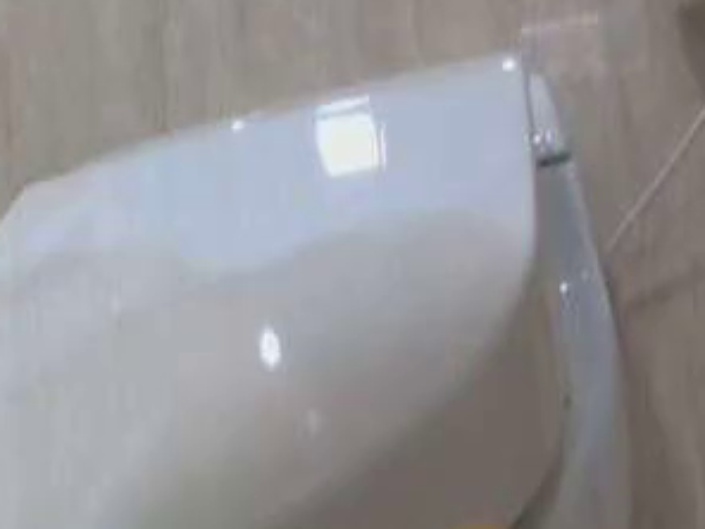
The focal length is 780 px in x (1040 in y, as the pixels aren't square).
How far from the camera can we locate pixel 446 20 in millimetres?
843

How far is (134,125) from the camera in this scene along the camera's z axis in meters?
0.907

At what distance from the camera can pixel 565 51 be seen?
813 millimetres

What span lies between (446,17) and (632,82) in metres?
0.203

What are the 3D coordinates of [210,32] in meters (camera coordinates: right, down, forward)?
(-0.146, -0.184, 0.897)

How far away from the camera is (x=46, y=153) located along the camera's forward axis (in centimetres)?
92.5

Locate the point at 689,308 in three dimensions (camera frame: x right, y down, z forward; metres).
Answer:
(0.353, 0.032, 0.768)

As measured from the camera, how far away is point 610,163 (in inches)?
31.53

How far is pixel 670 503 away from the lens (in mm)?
772

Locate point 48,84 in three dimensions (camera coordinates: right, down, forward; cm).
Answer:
(-32.1, -14.2, 92.8)

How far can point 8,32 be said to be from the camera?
0.938 metres

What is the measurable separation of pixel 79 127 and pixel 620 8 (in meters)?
0.589

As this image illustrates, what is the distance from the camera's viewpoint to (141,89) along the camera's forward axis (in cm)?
91.0

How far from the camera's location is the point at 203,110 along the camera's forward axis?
2.942ft

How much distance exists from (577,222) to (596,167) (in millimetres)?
176

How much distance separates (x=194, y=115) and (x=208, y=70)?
4.0 cm
